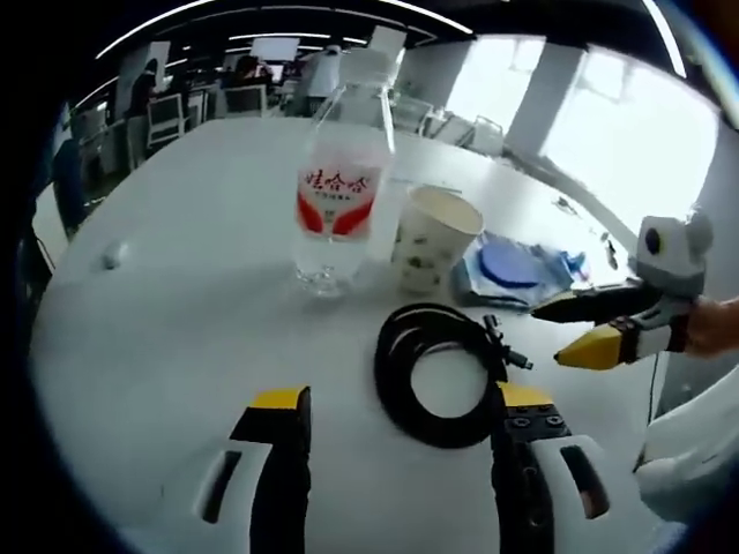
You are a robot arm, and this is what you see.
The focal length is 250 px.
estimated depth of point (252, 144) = 41.7 cm
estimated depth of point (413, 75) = 400.1 cm
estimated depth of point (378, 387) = 15.0 cm
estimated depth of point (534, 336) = 23.0 cm
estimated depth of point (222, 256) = 18.9 cm
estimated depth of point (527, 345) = 21.7 cm
